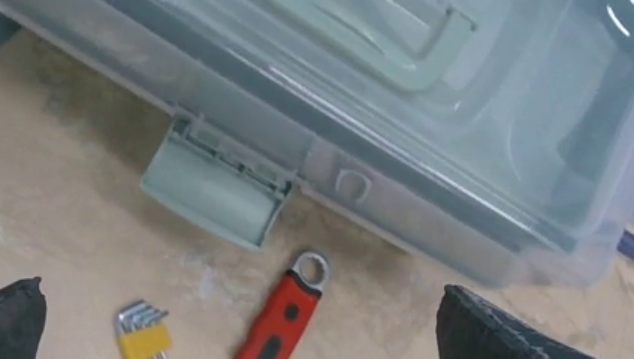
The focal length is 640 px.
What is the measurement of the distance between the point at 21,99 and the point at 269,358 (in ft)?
0.836

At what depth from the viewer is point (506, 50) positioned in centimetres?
34.2

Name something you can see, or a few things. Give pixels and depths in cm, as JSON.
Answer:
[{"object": "toolbox", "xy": [335, 20], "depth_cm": 31.3}]

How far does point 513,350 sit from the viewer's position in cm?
10.3

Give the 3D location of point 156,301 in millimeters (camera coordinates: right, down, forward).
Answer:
(-114, 86, 445)

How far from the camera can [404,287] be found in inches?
21.43

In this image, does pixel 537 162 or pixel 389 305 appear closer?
pixel 537 162

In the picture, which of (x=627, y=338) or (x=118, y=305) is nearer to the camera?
(x=118, y=305)

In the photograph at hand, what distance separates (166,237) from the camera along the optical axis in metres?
0.462

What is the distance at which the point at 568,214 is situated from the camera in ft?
1.141

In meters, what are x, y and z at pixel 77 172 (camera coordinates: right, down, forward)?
(-0.171, -0.005, 0.446)

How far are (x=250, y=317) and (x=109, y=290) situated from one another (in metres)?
0.105

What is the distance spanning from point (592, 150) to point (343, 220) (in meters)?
0.228

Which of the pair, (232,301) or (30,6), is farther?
(232,301)

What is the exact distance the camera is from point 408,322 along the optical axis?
0.536 meters

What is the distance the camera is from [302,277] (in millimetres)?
492

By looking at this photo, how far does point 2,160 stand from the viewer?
1.391ft

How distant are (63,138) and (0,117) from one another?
4.4cm
